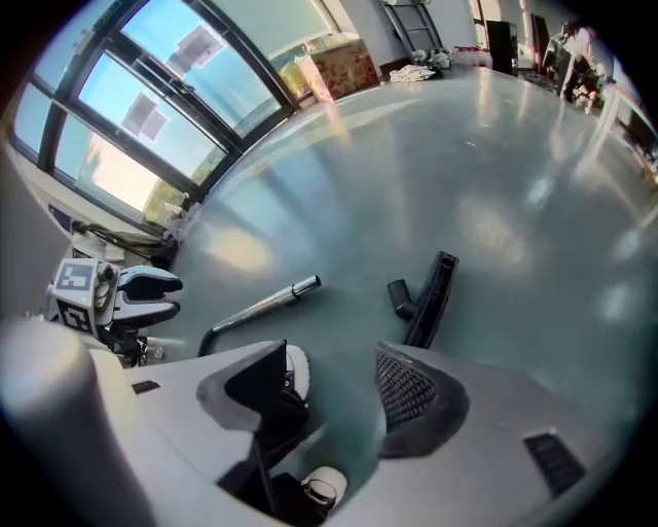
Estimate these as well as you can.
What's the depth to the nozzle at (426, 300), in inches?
9.5
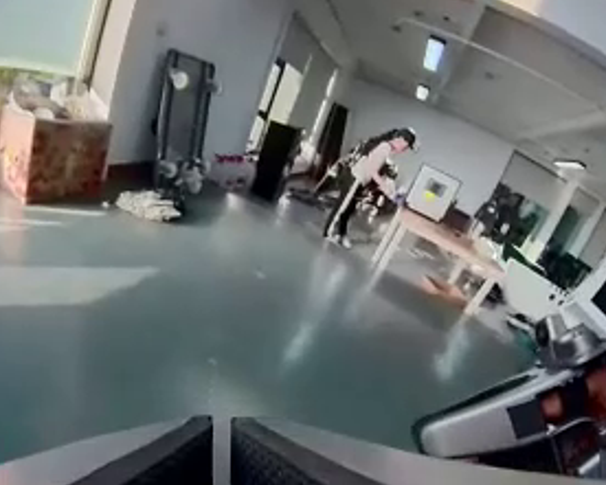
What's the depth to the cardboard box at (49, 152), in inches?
56.9
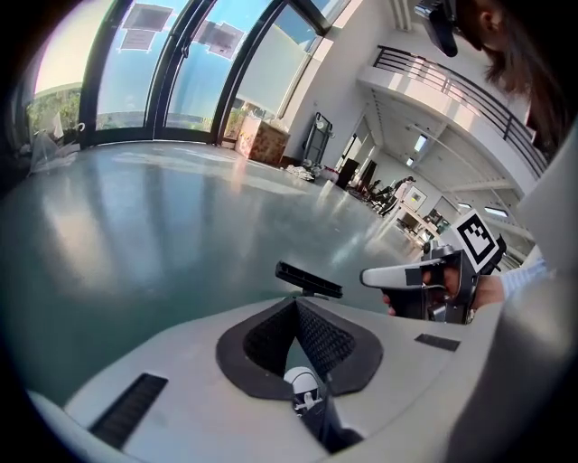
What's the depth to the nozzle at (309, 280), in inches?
15.8
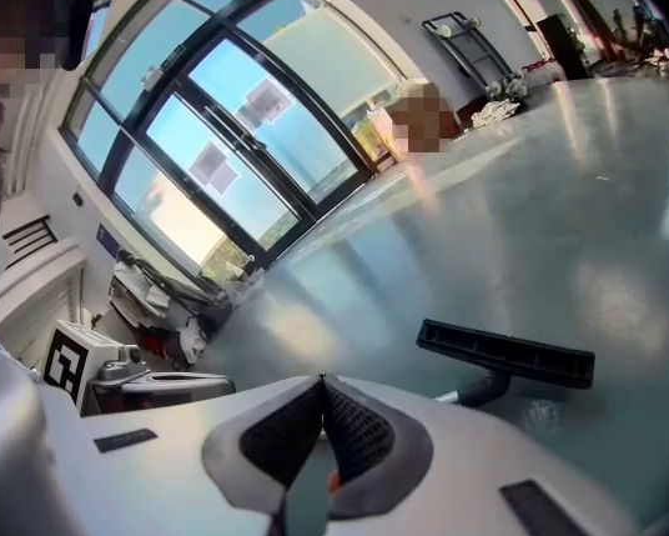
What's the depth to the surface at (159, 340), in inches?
68.9
